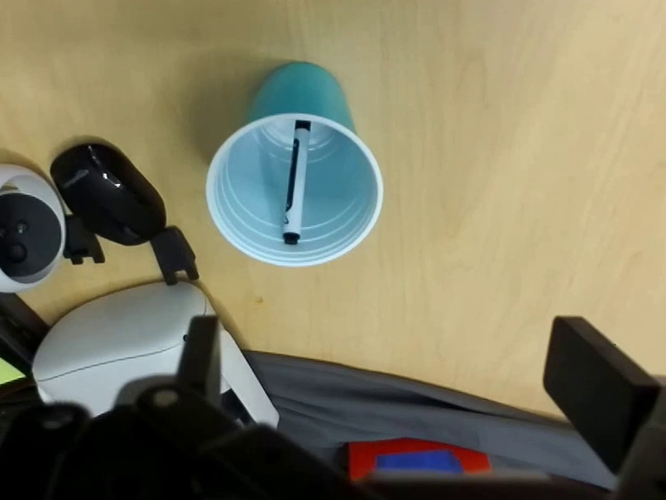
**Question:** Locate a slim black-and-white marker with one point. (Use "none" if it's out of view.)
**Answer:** (297, 182)

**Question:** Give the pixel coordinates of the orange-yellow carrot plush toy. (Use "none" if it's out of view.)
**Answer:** none

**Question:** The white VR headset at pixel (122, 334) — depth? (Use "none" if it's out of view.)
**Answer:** about 456 mm

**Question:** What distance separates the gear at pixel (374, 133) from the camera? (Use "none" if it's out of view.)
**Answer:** none

